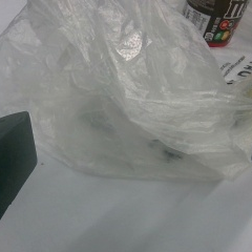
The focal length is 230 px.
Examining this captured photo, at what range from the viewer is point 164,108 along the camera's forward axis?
9.0 centimetres

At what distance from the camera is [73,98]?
0.14m

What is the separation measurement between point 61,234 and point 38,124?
74mm

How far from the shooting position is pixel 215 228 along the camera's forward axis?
13.4 centimetres

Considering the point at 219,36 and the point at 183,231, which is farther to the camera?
the point at 219,36

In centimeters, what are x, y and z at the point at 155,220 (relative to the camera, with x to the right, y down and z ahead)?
(1.8, 5.6, 13.4)

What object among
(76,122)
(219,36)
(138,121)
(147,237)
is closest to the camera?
(138,121)

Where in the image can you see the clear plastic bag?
(127,88)

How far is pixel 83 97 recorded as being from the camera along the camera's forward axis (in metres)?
0.14

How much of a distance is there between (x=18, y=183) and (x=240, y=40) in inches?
11.51

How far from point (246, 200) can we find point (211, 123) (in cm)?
8.4

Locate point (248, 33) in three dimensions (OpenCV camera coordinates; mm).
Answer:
(152, -115, 280)

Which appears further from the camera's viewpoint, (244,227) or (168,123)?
(244,227)

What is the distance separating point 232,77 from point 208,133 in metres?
0.16

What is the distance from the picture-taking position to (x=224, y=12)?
226 millimetres

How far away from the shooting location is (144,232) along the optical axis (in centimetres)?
12.9

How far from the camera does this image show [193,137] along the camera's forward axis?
93 mm

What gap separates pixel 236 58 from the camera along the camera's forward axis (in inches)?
9.82
